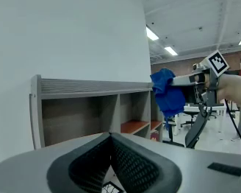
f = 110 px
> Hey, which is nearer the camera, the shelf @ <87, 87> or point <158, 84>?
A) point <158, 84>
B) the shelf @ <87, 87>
A
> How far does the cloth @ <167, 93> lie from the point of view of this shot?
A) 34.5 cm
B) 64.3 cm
A
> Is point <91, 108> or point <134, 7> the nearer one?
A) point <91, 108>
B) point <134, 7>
A
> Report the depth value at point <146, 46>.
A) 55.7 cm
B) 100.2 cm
B
